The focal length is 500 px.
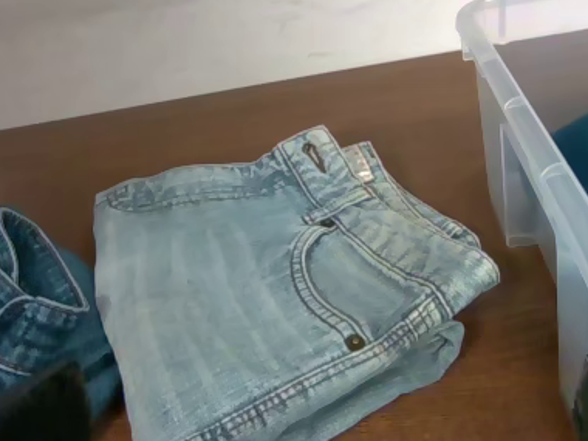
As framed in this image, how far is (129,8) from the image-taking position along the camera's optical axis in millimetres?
585

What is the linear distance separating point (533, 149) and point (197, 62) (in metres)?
0.511

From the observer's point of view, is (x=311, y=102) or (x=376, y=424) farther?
(x=311, y=102)

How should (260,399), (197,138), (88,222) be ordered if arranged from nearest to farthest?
(260,399) < (88,222) < (197,138)

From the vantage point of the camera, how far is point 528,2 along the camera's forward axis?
0.289 metres

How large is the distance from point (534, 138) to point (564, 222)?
4.7 centimetres

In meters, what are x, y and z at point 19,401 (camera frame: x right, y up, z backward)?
(-0.041, -0.027, -0.080)

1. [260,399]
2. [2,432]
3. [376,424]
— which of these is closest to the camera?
[2,432]

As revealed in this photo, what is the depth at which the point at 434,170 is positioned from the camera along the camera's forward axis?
40.7 centimetres

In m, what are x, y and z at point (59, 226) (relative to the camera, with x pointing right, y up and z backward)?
(-0.212, -0.005, -0.475)

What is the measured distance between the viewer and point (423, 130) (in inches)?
18.03

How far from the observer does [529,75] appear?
0.319 m

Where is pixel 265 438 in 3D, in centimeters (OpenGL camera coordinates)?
(-1.2, -9.7, -22.9)

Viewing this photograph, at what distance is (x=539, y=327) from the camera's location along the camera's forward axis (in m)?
0.273

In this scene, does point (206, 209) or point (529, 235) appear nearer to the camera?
point (529, 235)

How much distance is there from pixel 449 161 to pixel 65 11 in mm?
474

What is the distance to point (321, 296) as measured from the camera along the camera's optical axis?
287 millimetres

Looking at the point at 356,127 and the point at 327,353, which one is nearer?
the point at 327,353

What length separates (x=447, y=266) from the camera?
0.273 m

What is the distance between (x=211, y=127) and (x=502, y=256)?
14.03 inches

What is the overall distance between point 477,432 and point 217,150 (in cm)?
36.8

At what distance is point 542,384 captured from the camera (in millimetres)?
247

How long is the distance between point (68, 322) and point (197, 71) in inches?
16.37
